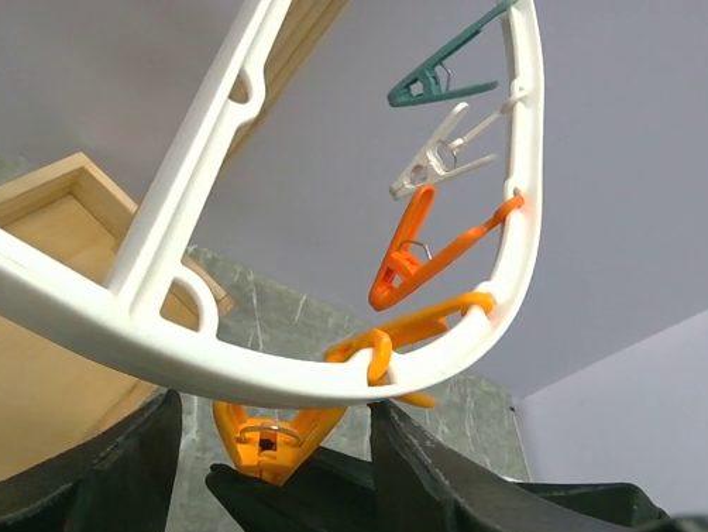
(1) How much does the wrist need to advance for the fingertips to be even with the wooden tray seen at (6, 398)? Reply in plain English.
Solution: For the fingertips to be even with the wooden tray seen at (6, 398), the arm must advance 7.0in.
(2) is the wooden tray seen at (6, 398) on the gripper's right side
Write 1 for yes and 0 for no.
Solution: 0
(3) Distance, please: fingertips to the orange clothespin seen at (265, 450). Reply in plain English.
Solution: Straight-line range from the fingertips to the orange clothespin seen at (265, 450): 1.2in.
